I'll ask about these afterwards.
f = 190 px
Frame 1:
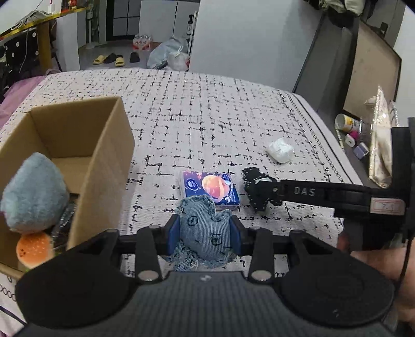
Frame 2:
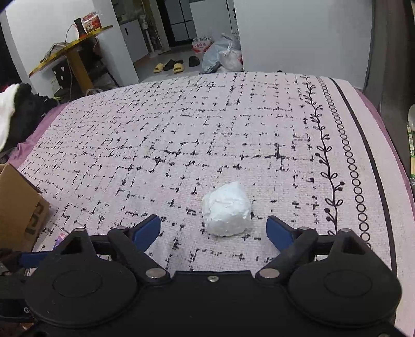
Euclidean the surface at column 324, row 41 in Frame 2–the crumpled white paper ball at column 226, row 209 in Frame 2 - 1330 millimetres
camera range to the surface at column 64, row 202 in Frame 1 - 166 millimetres
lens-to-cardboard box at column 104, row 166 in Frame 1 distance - 147 millimetres
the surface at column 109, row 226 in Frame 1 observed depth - 148 millimetres
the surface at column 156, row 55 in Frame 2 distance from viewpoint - 2613 millimetres
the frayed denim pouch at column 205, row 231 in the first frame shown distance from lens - 131 millimetres
